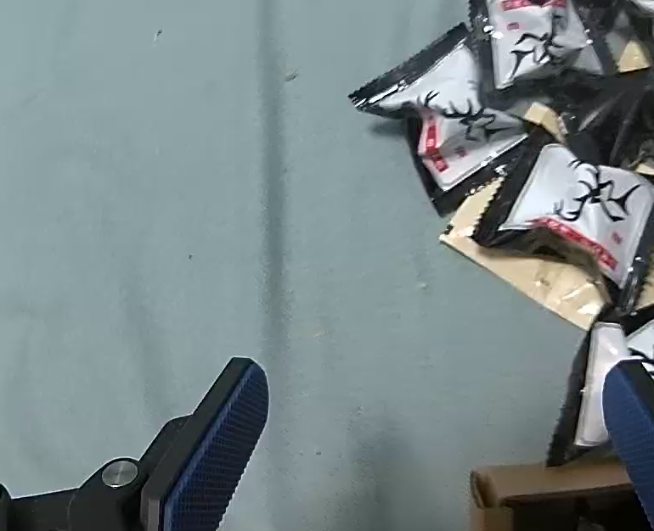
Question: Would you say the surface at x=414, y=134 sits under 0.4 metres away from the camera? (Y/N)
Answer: Y

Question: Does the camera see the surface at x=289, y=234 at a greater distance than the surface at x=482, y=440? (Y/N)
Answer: Y

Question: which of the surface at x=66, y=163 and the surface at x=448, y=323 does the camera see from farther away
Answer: the surface at x=66, y=163

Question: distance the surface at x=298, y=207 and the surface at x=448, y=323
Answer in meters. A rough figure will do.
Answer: 0.08 metres

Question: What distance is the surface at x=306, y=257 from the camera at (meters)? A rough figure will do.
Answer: 0.21 metres

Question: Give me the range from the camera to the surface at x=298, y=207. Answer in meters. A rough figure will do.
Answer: 0.22 metres

